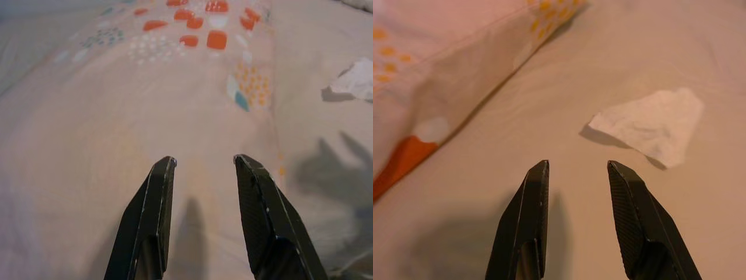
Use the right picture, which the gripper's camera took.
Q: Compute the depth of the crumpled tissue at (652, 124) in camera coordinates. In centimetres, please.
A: It's about 22.0 cm away.
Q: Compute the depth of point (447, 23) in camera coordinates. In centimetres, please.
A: 17.2 cm.
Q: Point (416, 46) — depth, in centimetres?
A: I'd estimate 15.9 cm.
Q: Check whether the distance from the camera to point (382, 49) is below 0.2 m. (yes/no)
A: yes
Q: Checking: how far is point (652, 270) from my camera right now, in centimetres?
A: 7.1 cm.
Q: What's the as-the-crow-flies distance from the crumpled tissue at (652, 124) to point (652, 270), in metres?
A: Best guess: 0.168 m.
